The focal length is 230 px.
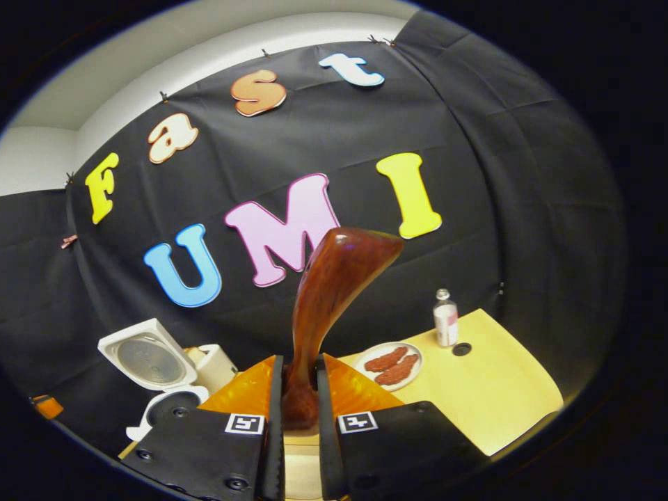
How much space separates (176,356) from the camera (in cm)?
39.1

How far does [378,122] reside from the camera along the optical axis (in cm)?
63.9

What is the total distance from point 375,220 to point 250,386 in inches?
25.73

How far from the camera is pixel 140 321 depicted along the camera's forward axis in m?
0.64

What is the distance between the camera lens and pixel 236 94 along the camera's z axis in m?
0.59

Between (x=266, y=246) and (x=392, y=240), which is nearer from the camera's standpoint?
(x=392, y=240)

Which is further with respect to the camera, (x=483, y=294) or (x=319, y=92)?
(x=483, y=294)

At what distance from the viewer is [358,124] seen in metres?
0.64

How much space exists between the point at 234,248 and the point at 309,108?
0.61 metres

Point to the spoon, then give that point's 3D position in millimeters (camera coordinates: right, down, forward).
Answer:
(331, 298), at (-1, 25, 100)

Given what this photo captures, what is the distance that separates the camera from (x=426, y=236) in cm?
70.5

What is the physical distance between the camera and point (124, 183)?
1.923 ft

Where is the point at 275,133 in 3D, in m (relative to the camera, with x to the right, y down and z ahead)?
(-0.175, -0.447, 0.630)

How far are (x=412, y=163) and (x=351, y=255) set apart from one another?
70.8 centimetres

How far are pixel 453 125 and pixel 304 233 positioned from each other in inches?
30.07

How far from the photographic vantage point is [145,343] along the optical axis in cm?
35.4

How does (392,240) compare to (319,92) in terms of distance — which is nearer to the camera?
(392,240)

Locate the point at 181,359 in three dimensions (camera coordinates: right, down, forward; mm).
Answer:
(-366, 314, 396)
